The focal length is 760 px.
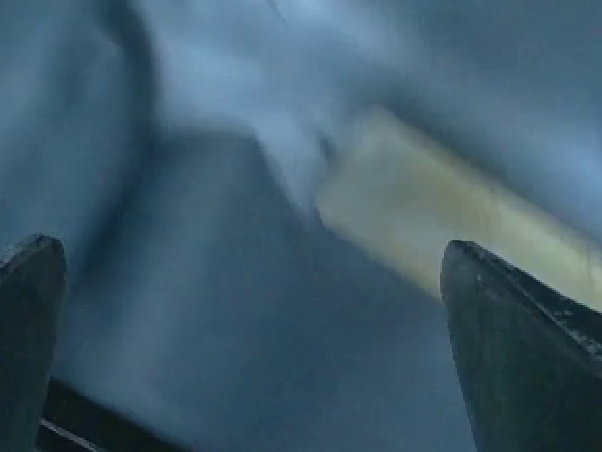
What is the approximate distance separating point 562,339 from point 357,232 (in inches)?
8.23

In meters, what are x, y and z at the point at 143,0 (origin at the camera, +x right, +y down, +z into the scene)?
(-0.057, -0.082, 0.266)

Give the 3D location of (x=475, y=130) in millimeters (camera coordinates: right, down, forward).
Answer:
(62, -34, 270)

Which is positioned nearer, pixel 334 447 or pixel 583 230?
pixel 583 230

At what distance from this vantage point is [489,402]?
12.5 centimetres

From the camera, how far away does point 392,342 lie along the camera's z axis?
347mm

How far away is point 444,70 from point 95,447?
28.1 centimetres

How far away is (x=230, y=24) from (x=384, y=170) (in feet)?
0.258

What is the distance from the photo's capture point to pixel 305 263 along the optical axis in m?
0.320

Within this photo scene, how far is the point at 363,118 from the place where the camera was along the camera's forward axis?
27.7 cm

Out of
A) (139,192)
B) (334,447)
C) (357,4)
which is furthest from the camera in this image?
(334,447)

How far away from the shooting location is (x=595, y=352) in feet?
0.296

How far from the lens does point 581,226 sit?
0.946 feet

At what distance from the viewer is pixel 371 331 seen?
0.343m

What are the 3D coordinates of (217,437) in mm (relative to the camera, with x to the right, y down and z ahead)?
(-44, 109, 401)

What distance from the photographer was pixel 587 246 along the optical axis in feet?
0.961

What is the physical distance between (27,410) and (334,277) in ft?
0.676

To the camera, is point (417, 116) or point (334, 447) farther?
point (334, 447)

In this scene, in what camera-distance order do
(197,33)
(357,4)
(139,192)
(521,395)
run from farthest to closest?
(139,192), (197,33), (357,4), (521,395)

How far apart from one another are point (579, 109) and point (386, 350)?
0.466 feet

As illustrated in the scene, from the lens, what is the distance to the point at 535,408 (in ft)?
0.342

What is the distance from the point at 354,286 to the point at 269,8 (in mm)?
126

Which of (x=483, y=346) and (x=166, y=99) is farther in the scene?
(x=166, y=99)
